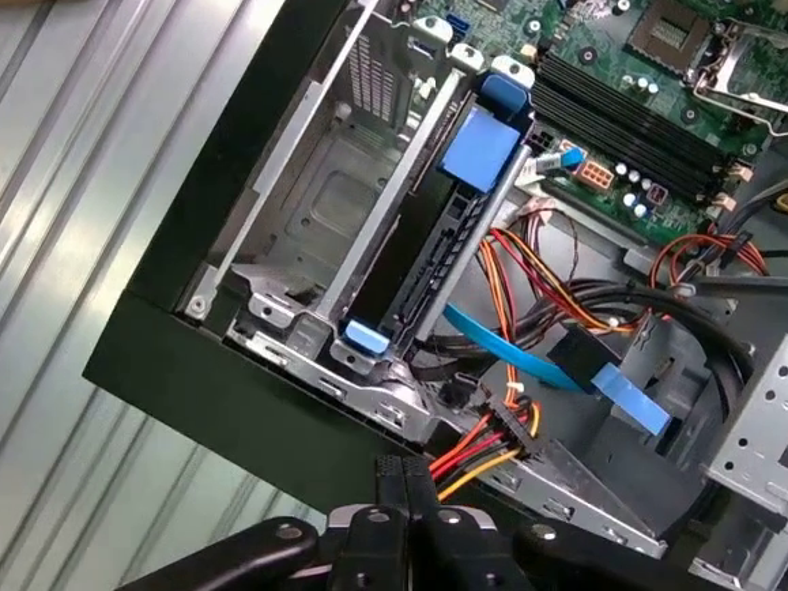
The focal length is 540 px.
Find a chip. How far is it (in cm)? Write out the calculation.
Position in the image: (671, 32)
Edge pixels: (641, 17), (697, 50)
Apparent span = sqrt((697 - 641)^2 + (50 - 17)^2) = 65 px
Physical span: about 4.1 cm
Distance from the camera = focal length * physical span / apparent span = 540 * 4.1 / 65 = 34.1 cm
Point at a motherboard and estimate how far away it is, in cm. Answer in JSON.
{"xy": [617, 18], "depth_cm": 34.0}
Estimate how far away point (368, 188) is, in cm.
35.7
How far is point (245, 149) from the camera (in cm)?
18.7
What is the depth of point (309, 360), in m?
0.19
